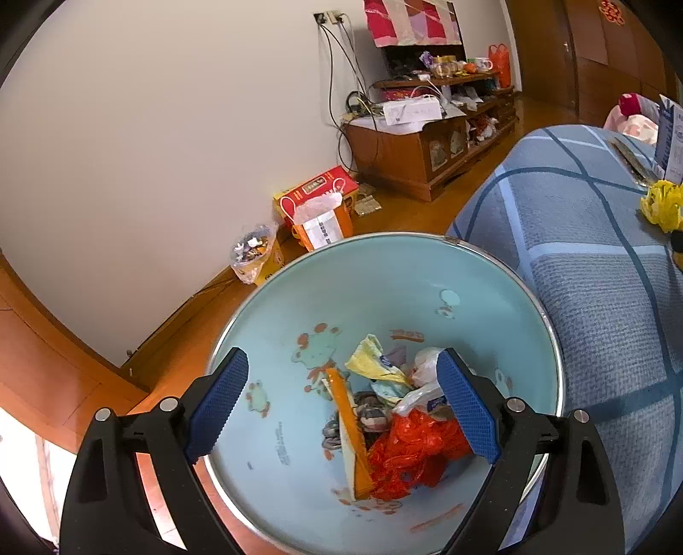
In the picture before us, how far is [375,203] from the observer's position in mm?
1323

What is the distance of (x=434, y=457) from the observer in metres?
0.190

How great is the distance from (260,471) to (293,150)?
4.230ft

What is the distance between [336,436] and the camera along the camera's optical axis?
0.864 ft

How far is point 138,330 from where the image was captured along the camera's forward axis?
101.2cm

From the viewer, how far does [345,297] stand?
0.792 feet

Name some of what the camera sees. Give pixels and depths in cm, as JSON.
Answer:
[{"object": "crumpled red bag", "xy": [410, 453], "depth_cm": 18.9}, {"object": "orange strip", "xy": [348, 427], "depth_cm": 22.7}, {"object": "wooden floor", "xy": [406, 209], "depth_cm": 122.5}, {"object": "low wooden cabinet", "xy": [410, 158], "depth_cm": 109.2}, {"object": "pale blue bin", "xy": [384, 273], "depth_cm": 22.3}, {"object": "red box", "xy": [320, 188], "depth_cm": 109.4}]

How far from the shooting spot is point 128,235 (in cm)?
83.2

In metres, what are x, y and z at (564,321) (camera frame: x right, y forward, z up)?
(0.121, 0.104, -0.022)

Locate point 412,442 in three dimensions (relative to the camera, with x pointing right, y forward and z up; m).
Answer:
(0.061, 0.193, -0.140)

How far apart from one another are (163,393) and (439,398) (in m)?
1.172

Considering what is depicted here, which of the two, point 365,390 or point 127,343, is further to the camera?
point 127,343

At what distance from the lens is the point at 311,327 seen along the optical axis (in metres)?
0.247

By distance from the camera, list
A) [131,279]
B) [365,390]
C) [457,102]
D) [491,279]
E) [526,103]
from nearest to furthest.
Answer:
[491,279], [365,390], [131,279], [457,102], [526,103]

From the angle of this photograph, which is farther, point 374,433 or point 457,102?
point 457,102

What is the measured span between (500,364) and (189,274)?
4.135 ft

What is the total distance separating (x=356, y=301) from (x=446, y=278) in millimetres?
87

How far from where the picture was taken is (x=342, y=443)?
0.729ft
